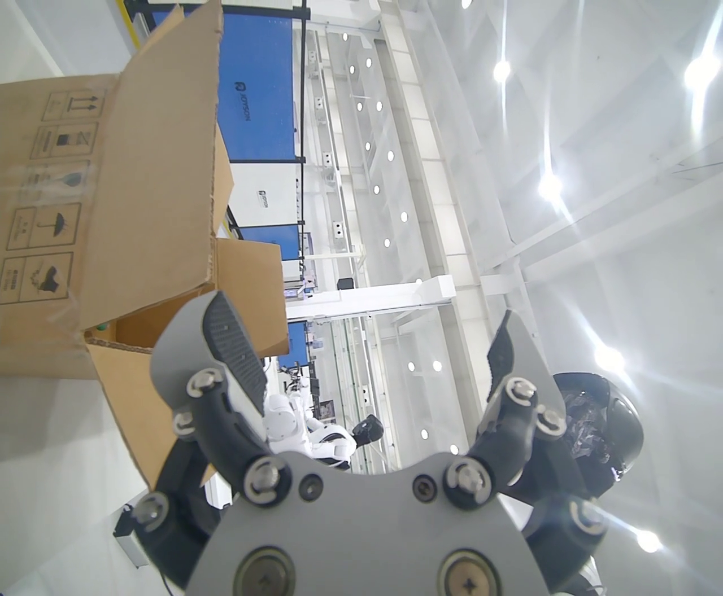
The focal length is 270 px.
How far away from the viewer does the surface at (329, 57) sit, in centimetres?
Estimated at 685.8 cm.
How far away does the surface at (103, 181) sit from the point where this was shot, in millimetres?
Estimated at 182 mm.
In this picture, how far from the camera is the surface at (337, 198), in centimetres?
Around 686.6 cm.
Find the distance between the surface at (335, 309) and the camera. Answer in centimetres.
589.4 cm.
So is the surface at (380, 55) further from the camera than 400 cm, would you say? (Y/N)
Y
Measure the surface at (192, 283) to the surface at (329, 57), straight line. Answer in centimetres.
That's roughly 930.6 cm.
